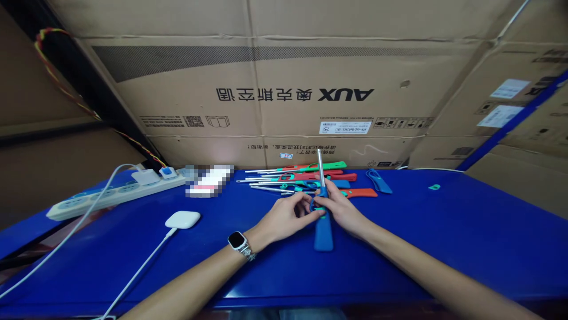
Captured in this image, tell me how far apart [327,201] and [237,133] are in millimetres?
346

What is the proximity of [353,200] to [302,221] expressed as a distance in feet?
0.69

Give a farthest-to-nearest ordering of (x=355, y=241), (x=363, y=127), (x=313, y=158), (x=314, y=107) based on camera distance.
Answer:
(x=313, y=158), (x=363, y=127), (x=314, y=107), (x=355, y=241)

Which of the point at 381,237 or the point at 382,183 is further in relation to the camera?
the point at 382,183

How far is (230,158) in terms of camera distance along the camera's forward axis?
1.619 ft

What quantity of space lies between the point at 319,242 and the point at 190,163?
0.51 m

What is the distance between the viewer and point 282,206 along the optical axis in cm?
26.0

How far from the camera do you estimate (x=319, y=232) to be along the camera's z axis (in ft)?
0.88

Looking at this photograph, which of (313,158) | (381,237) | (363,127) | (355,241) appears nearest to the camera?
(381,237)

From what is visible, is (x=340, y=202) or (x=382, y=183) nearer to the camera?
(x=340, y=202)

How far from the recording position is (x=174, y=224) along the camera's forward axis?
299 millimetres

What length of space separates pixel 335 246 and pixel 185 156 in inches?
21.49

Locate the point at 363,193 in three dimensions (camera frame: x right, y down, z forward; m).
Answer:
(0.208, 0.123, 0.394)

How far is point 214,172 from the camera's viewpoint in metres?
0.43

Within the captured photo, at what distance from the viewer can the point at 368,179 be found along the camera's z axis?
472mm

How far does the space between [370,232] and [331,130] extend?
1.085ft

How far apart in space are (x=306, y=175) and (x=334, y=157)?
14.2 cm

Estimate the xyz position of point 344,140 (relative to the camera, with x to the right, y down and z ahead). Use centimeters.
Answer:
(17.7, -8.1, 44.8)

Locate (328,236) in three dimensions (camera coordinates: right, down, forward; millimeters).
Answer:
(74, 188, 265)

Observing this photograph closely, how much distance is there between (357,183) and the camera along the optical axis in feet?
1.50

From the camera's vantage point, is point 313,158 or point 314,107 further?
point 313,158

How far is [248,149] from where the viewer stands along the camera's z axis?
46.6 cm

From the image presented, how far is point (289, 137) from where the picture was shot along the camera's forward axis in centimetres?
44.1
